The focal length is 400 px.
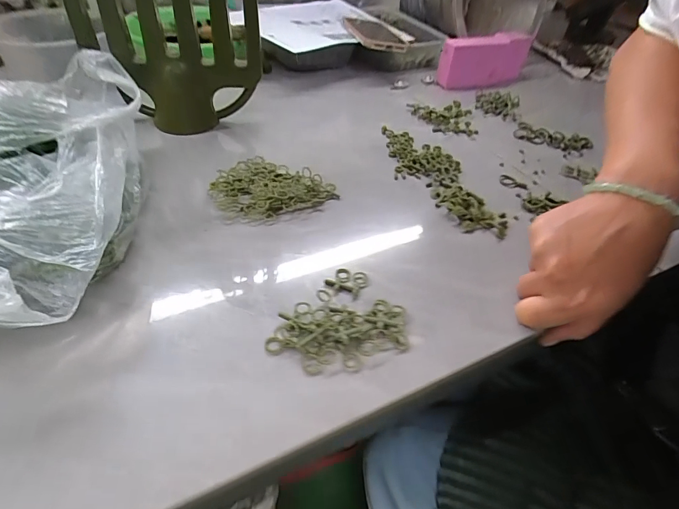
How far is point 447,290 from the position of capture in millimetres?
335

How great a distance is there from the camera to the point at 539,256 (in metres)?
0.29

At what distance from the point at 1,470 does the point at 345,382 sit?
0.657 ft

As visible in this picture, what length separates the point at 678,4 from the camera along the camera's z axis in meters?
0.32

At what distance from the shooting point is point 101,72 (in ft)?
1.15

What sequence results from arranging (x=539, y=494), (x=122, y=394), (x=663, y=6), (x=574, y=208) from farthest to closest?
(x=539, y=494)
(x=663, y=6)
(x=574, y=208)
(x=122, y=394)

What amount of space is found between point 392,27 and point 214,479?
80.8cm

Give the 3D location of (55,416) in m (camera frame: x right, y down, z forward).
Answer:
(-0.173, 0.098, 0.244)

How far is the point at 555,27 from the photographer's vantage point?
3.759 feet

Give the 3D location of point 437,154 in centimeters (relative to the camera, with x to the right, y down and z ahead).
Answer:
(12.2, -12.4, 49.7)

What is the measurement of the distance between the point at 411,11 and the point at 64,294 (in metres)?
0.81

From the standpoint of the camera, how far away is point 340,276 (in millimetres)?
339

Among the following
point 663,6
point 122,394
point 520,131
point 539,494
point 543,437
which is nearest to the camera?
point 122,394

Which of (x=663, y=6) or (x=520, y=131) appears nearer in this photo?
(x=663, y=6)

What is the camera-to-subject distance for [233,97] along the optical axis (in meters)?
0.50

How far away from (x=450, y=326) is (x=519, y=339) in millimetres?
53

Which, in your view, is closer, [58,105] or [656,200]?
[656,200]

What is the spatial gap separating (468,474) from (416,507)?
8.0 centimetres

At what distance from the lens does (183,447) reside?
9.34 inches

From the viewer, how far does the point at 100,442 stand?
9.27 inches

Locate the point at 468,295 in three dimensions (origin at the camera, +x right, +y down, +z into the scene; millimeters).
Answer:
(107, 34, 331)

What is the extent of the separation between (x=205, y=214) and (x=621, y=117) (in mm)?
376
